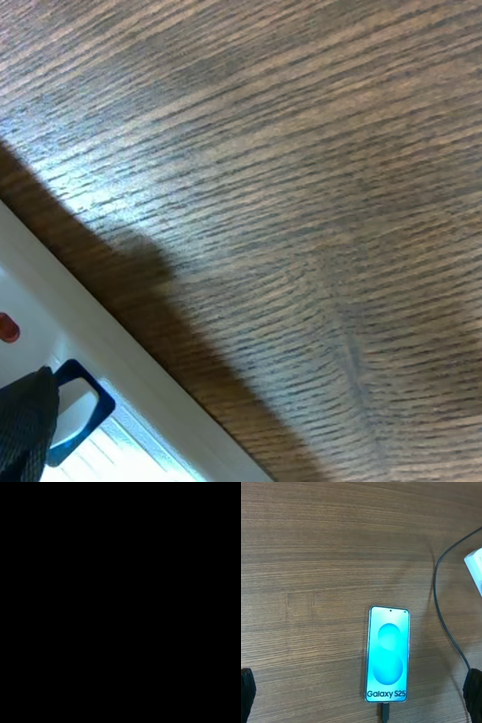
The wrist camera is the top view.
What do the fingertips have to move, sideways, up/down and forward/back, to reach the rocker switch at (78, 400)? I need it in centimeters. Left: 4.4 cm, down: 0.5 cm and forward: 0.3 cm
